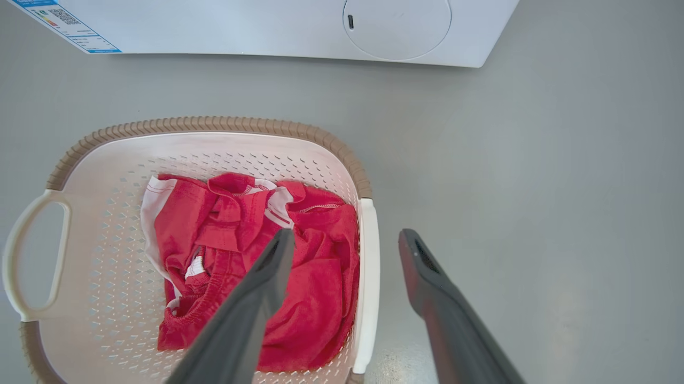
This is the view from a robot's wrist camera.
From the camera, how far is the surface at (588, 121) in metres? 0.222
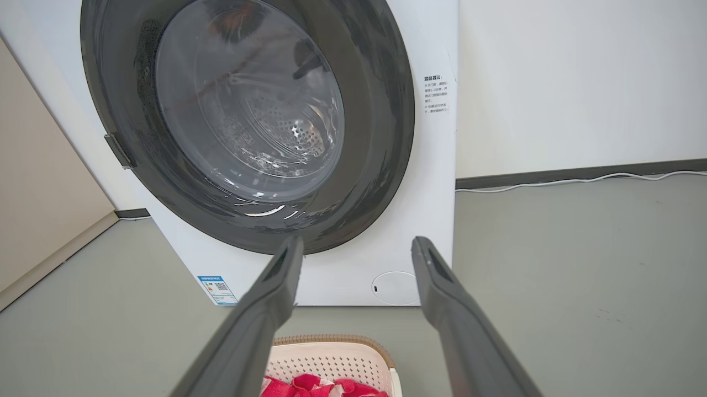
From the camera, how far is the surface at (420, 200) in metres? 0.441
